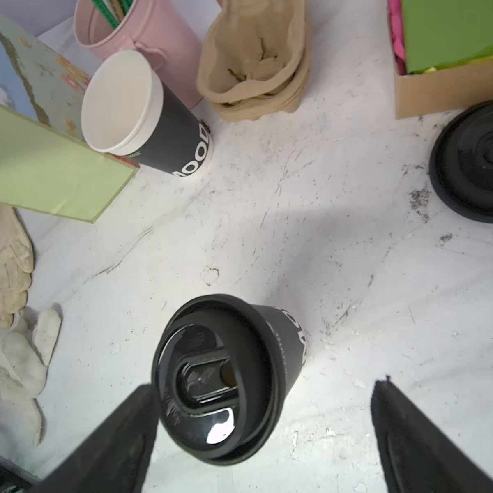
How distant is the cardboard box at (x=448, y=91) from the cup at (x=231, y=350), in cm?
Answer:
It comes to 23.2 centimeters.
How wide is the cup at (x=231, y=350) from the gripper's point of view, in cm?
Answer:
Something like 8.1 centimeters.
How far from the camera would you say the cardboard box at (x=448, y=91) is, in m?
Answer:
0.209 meters.
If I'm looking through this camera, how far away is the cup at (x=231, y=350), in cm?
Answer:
Looks like 14.5 centimeters.
